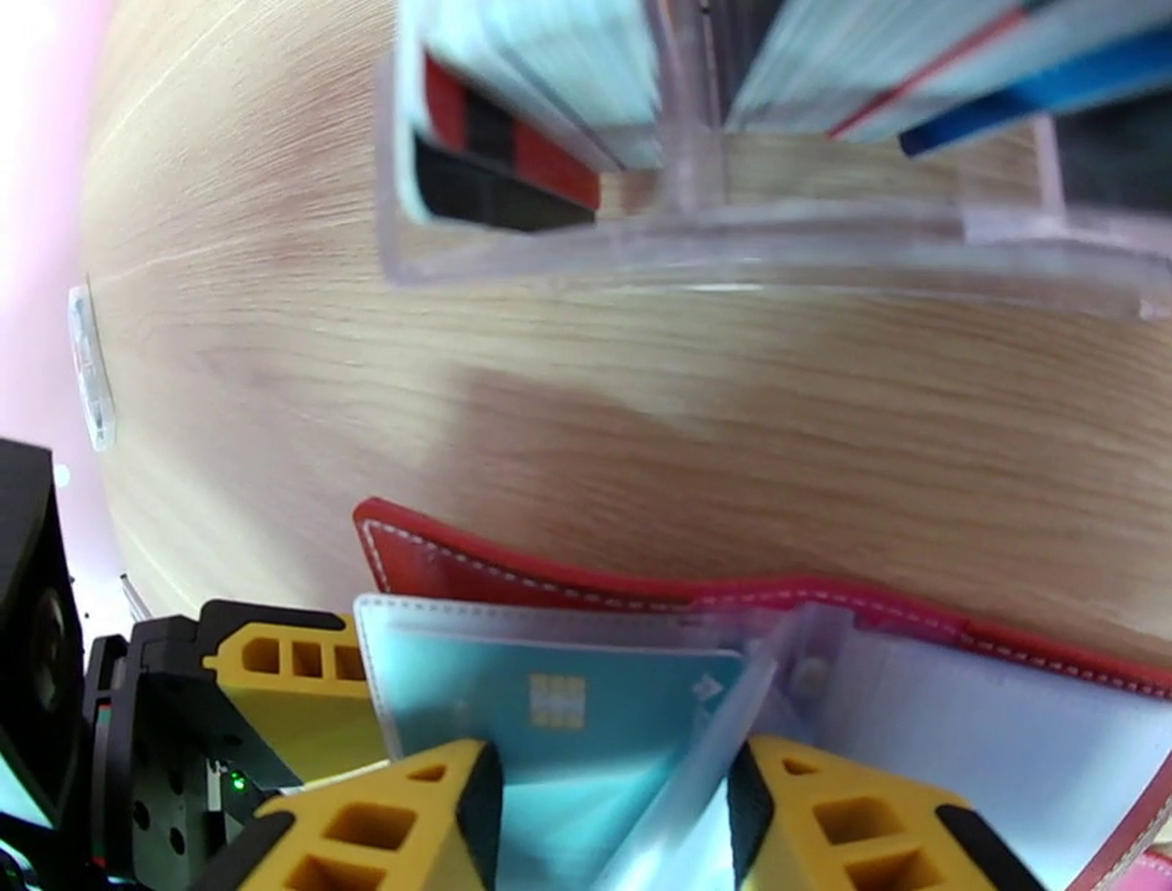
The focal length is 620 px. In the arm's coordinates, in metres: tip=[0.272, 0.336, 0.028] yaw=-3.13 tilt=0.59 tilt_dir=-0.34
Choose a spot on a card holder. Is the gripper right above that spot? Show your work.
Card holder: pixel (1048, 731)
Going straight down, the gripper lands at: (620, 767)
Offset right in the picture ≈ 0.065 m
Offset up in the picture ≈ 0.014 m
Picture right, in the arm's axes = (cos(yaw), sin(yaw)) = (cos(-3.13), sin(-3.13)) = (-1.000, -0.012)
Picture up, in the arm's axes = (-sin(yaw), cos(yaw)) = (0.012, -1.000)
Move = offset right × picture right + offset up × picture up = 0.065 × (-1.000, -0.012) + 0.014 × (0.012, -1.000) = (-0.065, -0.015) m
Goal = tip + move = (0.272, 0.336) + (-0.065, -0.015) = (0.207, 0.321) m
Length of the move = √((-0.065)² + (-0.015)²) = 0.067 m
Lined up (within 0.02 m)? 0.067 ≥ 0.02, so no
